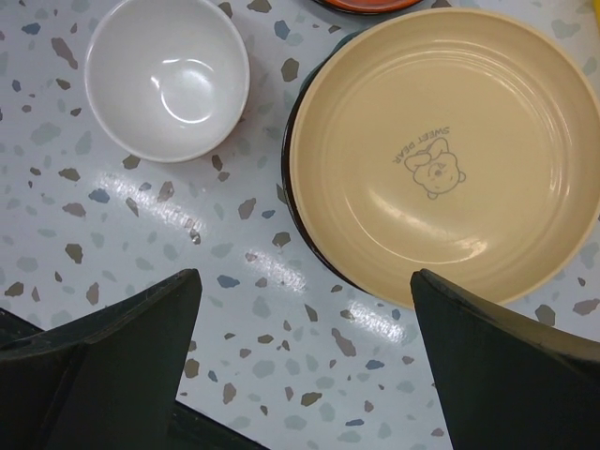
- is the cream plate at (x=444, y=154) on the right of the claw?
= yes
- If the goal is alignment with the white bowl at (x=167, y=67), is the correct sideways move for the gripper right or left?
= left
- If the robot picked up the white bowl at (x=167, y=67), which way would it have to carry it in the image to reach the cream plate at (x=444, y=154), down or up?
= down
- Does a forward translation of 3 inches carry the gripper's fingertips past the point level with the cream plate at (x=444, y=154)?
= no
